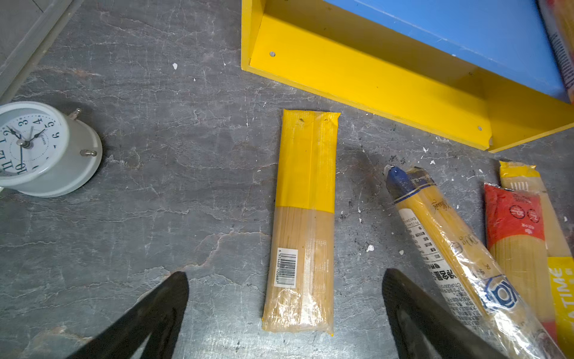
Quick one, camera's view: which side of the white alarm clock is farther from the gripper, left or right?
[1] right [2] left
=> 2
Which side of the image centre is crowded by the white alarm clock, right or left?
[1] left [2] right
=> 1
